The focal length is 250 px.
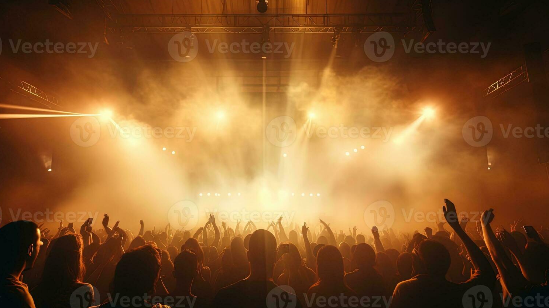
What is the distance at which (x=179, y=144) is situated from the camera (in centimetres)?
1547

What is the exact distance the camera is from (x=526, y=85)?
9.07m

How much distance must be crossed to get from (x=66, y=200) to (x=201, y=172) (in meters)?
7.20

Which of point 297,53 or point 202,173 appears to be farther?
point 202,173

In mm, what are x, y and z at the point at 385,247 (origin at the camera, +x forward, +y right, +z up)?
(6185, 2609, -2201)

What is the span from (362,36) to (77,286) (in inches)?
405

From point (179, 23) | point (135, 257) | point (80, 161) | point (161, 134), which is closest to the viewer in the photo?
point (135, 257)

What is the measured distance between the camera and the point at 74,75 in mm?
9852

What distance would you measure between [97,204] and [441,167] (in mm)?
17474

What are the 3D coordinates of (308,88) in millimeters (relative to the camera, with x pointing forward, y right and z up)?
(13181, 1748, 3504)

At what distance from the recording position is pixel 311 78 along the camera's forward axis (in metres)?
12.5

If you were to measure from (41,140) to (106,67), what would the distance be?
4.11m

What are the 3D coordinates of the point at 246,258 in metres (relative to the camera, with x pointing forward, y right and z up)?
(3.38, -0.39, -1.39)

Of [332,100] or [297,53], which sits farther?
[332,100]

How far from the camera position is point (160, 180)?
15.4m

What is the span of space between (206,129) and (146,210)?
5980 mm

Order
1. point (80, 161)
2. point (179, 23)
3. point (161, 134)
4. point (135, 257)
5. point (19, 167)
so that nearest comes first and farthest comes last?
1. point (135, 257)
2. point (179, 23)
3. point (19, 167)
4. point (80, 161)
5. point (161, 134)

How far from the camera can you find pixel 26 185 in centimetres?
949

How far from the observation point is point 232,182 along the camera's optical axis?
1689cm

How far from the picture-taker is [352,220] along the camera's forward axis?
619 inches

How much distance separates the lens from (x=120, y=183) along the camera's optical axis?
44.9 ft

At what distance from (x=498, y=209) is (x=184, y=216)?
15.3 metres
